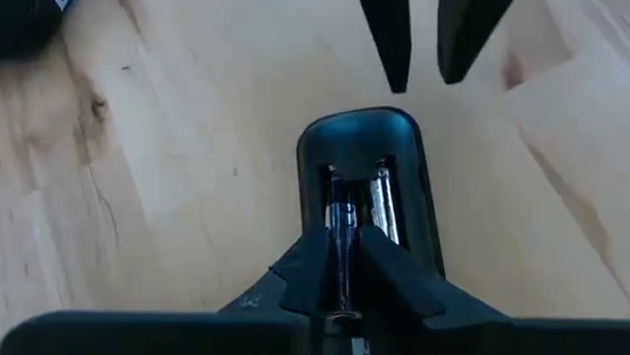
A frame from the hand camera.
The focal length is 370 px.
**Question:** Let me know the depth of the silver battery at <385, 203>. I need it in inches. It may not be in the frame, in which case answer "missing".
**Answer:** 4.2 inches.

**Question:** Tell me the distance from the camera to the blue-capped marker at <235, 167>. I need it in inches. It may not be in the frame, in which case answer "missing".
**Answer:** missing

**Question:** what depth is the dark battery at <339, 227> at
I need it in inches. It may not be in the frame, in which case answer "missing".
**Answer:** 4.0 inches.

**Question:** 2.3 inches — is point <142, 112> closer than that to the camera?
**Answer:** Nope.

